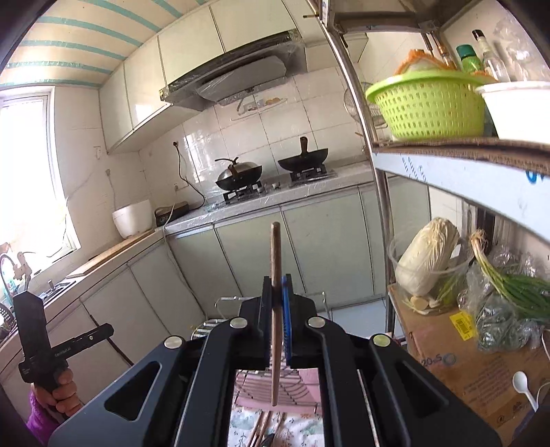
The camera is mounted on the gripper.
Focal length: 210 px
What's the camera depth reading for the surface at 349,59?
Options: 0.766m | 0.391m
0.391m
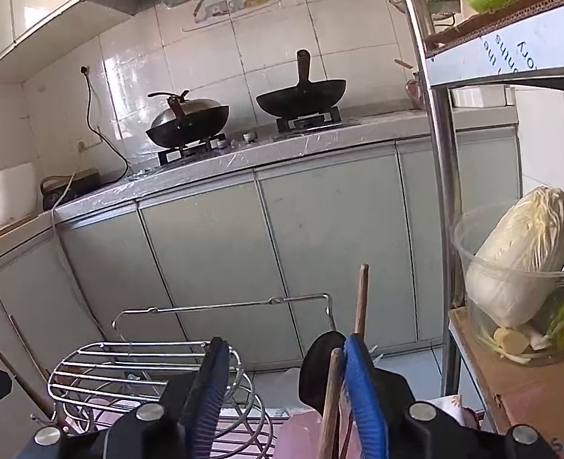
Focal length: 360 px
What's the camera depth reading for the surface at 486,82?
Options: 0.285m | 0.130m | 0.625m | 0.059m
0.285m
